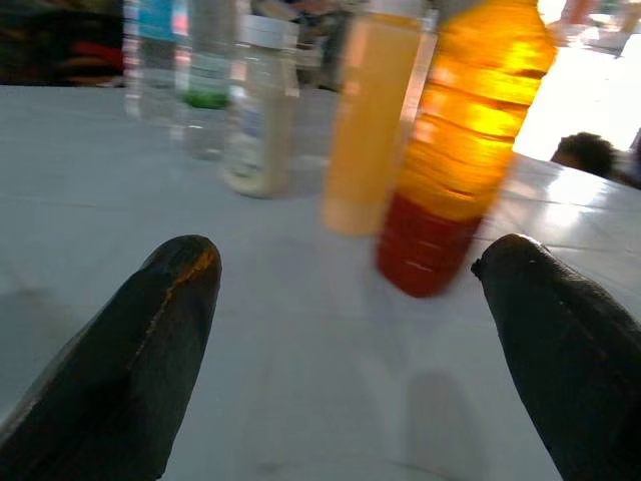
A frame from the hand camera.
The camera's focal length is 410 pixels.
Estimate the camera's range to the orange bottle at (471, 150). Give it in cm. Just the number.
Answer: 21.8
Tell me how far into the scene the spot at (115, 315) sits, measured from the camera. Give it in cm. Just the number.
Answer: 6.7
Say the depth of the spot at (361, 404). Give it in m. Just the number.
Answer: 0.180
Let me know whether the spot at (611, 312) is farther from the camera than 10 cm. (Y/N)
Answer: N.
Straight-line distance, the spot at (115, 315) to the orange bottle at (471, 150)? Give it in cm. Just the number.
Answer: 19.8
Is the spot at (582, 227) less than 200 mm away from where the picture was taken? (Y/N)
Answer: N.
